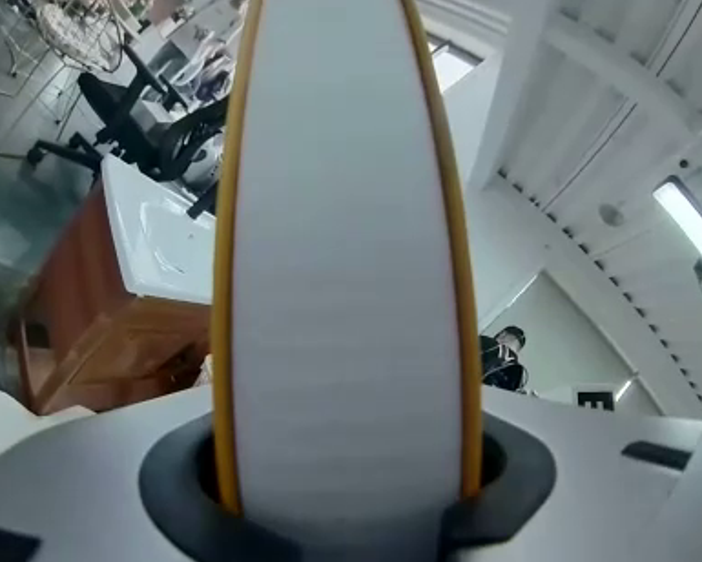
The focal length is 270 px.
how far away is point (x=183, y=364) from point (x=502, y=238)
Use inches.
Roughly 125.1 inches.
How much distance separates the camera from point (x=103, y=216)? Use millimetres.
It's about 499 millimetres away.
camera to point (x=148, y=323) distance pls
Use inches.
Close to 20.5 inches.
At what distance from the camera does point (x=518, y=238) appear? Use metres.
Point (x=518, y=238) sits about 2.856 metres away.
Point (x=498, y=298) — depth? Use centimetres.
The depth is 282.9 centimetres.
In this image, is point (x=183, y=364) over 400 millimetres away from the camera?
Yes.
